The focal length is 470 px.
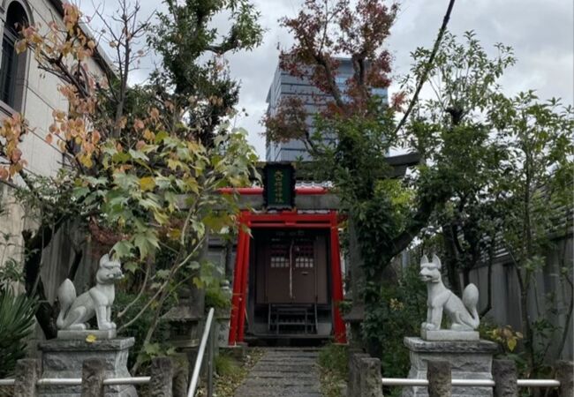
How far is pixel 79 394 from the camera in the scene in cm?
414

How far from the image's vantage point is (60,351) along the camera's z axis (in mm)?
4219

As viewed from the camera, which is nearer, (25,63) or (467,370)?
(467,370)

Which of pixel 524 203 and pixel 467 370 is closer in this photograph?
pixel 467 370

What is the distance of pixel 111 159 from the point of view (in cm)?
462

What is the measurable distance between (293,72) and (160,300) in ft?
27.9

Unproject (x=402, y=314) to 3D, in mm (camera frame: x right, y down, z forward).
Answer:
(1527, 1539, 6223)

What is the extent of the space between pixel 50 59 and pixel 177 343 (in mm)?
3987

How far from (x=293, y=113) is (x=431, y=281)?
7884mm

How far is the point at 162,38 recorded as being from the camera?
8016 millimetres

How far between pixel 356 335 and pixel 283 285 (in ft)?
17.3

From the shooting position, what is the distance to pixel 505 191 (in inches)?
232

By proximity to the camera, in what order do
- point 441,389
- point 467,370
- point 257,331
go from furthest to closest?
1. point 257,331
2. point 467,370
3. point 441,389

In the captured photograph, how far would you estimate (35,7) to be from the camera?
324 inches

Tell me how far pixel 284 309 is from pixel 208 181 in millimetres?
7934

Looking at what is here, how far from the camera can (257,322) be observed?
1192cm

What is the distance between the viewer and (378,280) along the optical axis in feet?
21.4

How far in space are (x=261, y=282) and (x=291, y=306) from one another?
1.00 m

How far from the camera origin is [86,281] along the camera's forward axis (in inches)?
260

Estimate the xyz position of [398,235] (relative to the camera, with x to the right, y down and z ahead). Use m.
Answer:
(1.56, 0.52, 6.56)

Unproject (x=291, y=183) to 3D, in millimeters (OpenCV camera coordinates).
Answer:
(84, -251, 8086)

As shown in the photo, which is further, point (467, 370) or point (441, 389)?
point (467, 370)

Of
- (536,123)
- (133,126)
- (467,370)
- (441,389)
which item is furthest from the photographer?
(133,126)
